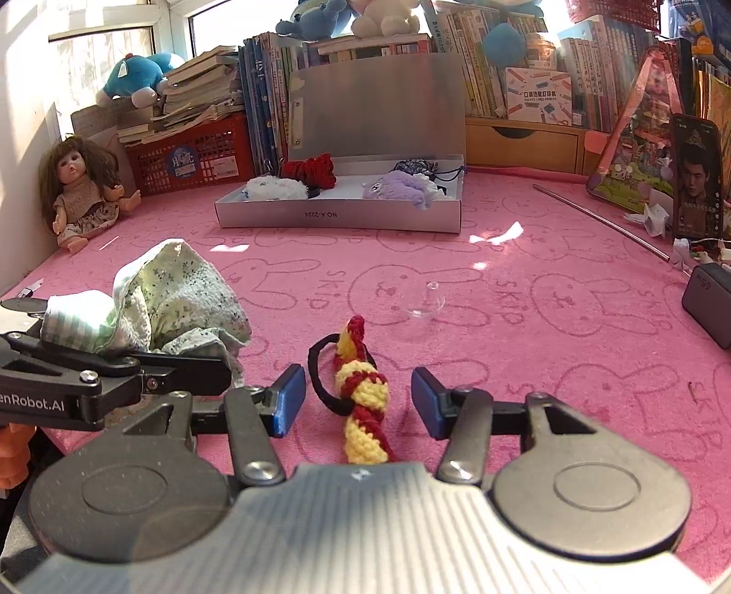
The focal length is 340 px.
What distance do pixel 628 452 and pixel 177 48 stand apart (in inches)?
46.22

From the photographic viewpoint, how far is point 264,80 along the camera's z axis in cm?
53.2

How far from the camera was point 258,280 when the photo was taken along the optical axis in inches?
11.39

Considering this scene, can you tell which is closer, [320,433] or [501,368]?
[320,433]

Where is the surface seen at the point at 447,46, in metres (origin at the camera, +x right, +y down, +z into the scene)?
(0.151, -0.437, 0.479)

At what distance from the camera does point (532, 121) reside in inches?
18.37

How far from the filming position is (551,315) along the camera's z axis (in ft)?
0.698

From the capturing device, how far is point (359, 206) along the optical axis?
13.33 inches

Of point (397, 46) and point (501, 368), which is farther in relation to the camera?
point (397, 46)

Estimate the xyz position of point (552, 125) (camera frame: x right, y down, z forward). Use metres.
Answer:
(0.316, -0.277, 0.454)

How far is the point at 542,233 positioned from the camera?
31.9 cm

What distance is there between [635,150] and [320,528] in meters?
0.520

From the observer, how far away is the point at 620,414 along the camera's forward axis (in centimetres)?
13.7

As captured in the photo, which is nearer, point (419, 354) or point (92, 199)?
point (419, 354)

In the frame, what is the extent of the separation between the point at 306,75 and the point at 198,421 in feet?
2.042

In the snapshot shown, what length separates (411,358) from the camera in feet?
0.646

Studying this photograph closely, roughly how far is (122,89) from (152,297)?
74.7 centimetres

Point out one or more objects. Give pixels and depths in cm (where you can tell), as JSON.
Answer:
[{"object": "open silver box", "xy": [338, 215], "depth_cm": 35.1}, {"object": "doll", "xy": [87, 192], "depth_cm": 49.5}, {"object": "metal rod", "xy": [599, 222], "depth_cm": 33.5}, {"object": "charger", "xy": [708, 297]}, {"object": "clear glass lid", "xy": [423, 304]}]
